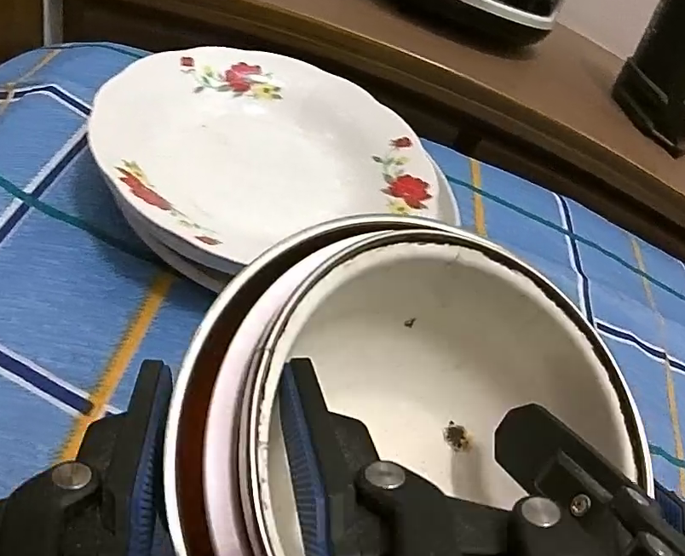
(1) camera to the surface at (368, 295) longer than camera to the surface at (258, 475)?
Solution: yes
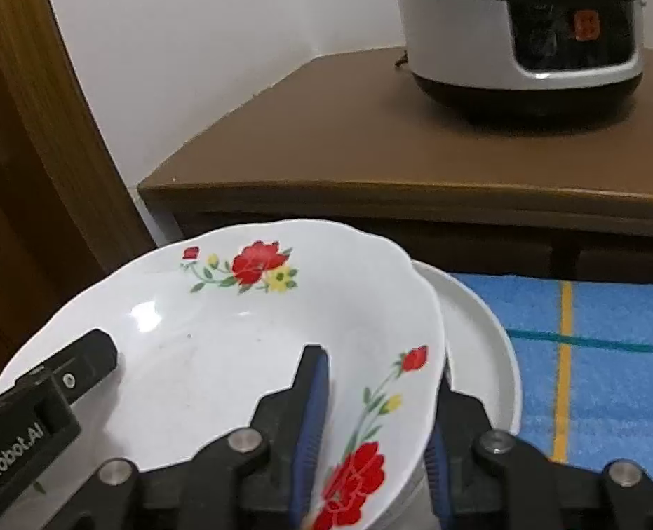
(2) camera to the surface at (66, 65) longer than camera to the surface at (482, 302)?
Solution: yes
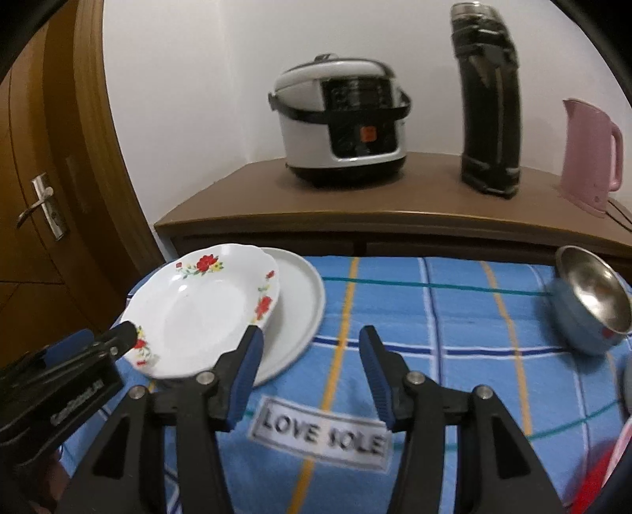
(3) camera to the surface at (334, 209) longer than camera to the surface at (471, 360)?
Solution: yes
